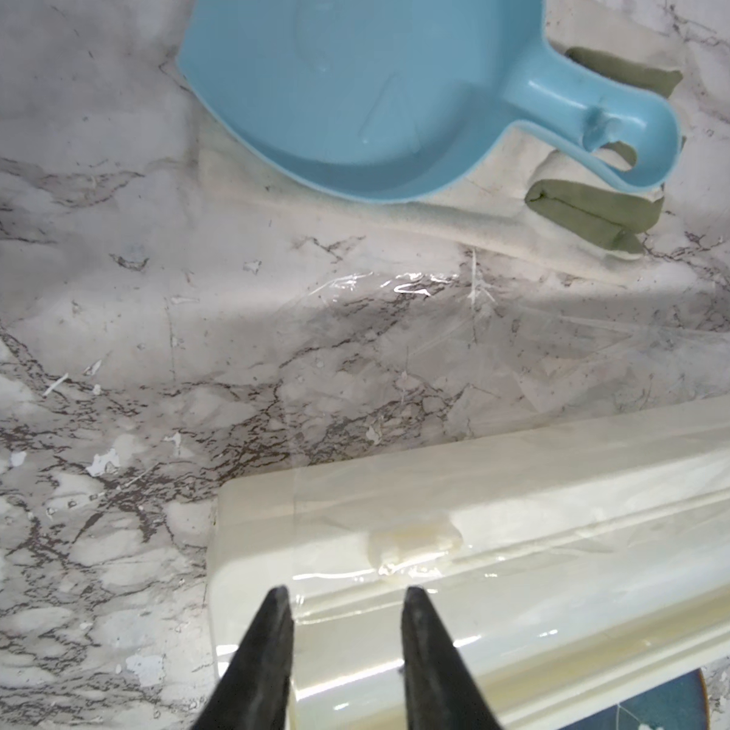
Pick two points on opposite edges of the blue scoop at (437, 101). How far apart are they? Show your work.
True size ~ 19.4 cm
Endpoints: (201, 101), (665, 101)
Size in pixels = 665 - 201 = 464 px
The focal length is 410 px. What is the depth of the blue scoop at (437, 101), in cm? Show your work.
Distance = focal length * true size / size in pixels = 410 * 19.4 / 464 = 17.1 cm
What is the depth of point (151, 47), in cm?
16.1
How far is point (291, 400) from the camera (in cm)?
19.3
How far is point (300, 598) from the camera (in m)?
0.124
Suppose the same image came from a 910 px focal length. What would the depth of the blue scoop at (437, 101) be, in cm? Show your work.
Distance = focal length * true size / size in pixels = 910 * 19.4 / 464 = 38.0 cm
